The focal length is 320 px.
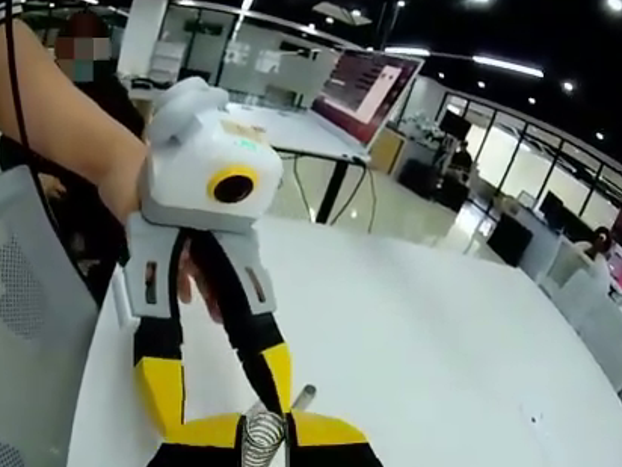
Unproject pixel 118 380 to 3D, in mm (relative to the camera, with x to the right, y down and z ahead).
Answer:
(-167, 127, 222)

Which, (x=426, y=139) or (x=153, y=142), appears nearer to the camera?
(x=153, y=142)

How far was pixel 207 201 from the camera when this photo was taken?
17.1 cm

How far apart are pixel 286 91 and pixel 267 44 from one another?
952mm

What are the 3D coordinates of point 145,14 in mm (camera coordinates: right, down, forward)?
(-2577, -3968, 4067)

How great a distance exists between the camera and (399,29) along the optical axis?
5.00 metres

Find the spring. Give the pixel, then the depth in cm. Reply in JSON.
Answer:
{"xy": [260, 439], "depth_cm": 10.4}

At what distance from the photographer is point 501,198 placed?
4.92 m

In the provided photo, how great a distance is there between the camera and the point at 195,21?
460.9 centimetres

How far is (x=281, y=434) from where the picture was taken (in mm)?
106

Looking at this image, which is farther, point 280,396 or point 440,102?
point 440,102

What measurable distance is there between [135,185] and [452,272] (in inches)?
27.47

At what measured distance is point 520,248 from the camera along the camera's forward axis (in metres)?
3.85

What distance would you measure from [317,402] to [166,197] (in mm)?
241

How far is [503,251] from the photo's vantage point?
406.1 cm

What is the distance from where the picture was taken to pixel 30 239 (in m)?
0.19

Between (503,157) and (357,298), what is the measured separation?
5.94 metres

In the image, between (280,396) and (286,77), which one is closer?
(280,396)
